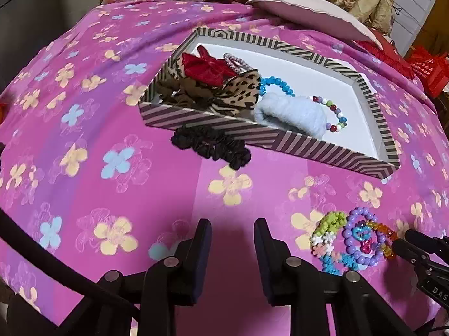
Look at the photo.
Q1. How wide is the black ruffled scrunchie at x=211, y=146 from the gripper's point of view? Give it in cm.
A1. Probably around 3.1 centimeters.

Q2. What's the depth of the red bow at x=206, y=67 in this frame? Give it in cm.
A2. Maybe 21.7 centimeters.

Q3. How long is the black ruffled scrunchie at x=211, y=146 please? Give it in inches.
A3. My estimate is 3.2 inches.

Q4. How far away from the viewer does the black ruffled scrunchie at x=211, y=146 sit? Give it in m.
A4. That's 0.193 meters.

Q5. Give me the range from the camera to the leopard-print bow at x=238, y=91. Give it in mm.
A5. The camera is 215 millimeters from the leopard-print bow at x=238, y=91.

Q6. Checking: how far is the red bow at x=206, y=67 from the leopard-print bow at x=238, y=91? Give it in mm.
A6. roughly 53 millimeters

